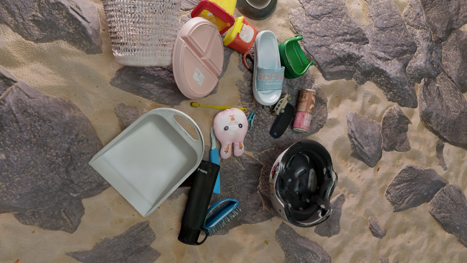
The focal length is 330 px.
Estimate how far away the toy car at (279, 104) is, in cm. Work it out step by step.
Opposite edges: (290, 94), (273, 115)
True size across the view ≈ 9.2 cm
Apparent size = √((290 - 273)² + (115 - 94)²) = 27 px
Distance from the camera = focal length × true size / apparent size = 330 × 9.2 / 27 = 112.4 cm
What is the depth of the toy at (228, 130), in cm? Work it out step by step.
Opposite edges: (227, 108), (227, 158)
True size across the view ≈ 15.8 cm
Apparent size = 158 - 108 = 50 px
Distance from the camera = focal length × true size / apparent size = 330 × 15.8 / 50 = 104.3 cm
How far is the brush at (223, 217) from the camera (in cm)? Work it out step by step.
Opposite edges: (202, 229), (237, 200)
True size across the view ≈ 14.1 cm
Apparent size = √((237 - 202)² + (229 - 200)²) = 45 px
Distance from the camera = focal length × true size / apparent size = 330 × 14.1 / 45 = 103.4 cm
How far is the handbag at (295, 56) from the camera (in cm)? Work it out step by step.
Opposite edges: (287, 39), (301, 75)
True size across the view ≈ 13.4 cm
Apparent size = √((301 - 287)² + (75 - 39)²) = 39 px
Distance from the camera = focal length × true size / apparent size = 330 × 13.4 / 39 = 113.4 cm
